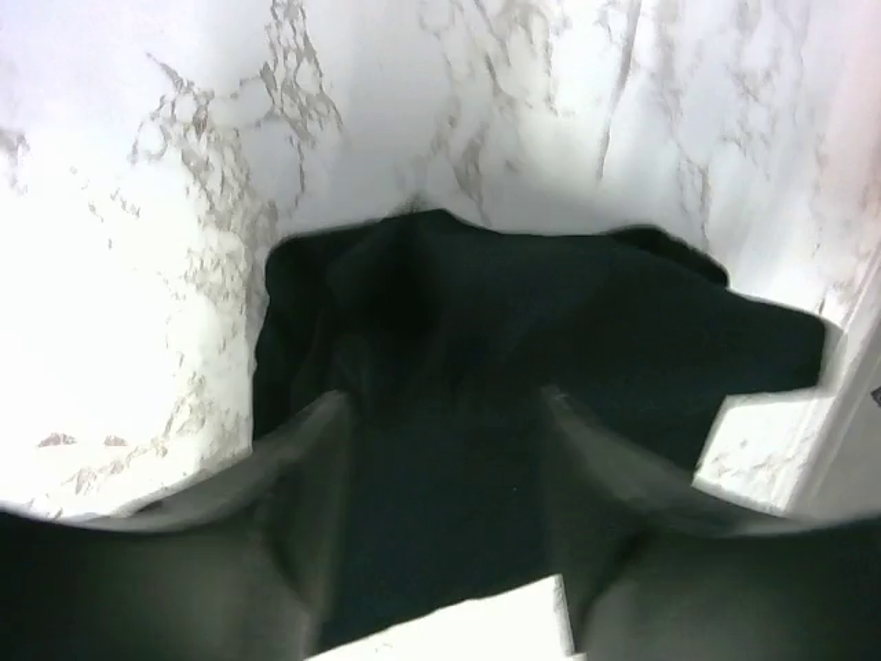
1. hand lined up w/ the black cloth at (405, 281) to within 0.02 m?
No
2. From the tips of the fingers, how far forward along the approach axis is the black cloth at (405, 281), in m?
That'd be 0.085 m.
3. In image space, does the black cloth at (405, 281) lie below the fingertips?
No.
